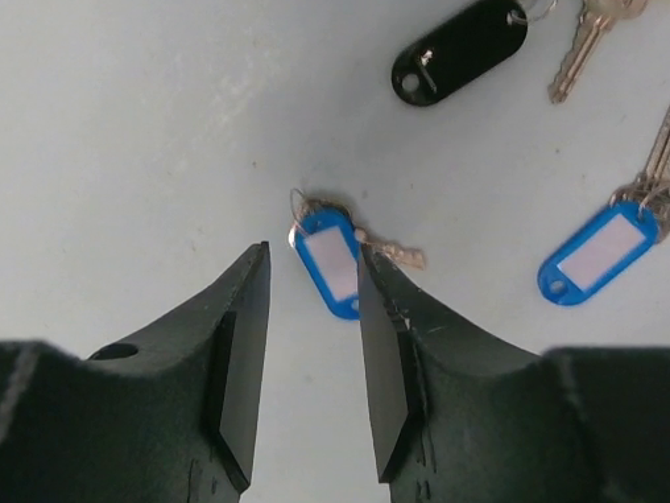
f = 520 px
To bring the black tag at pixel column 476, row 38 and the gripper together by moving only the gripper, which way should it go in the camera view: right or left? Right.
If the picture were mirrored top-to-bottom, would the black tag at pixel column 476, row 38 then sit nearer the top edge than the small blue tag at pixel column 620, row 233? No.
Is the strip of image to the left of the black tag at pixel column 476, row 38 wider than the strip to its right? Yes.
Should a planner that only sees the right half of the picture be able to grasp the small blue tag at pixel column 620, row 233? Yes.
